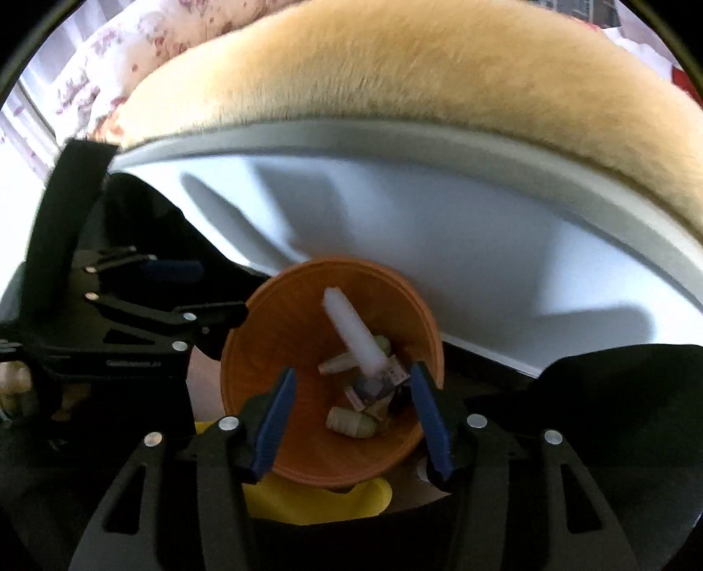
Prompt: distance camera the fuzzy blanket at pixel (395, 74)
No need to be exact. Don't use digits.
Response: seventy millimetres

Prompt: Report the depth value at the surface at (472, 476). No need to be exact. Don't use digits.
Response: fifty-three millimetres

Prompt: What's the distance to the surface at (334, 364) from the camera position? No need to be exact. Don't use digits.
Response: four hundred ninety millimetres

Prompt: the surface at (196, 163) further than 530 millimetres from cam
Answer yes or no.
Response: no

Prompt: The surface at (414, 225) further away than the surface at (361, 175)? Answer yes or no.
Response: yes

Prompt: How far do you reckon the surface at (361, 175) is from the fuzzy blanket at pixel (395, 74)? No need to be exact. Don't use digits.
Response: one hundred two millimetres

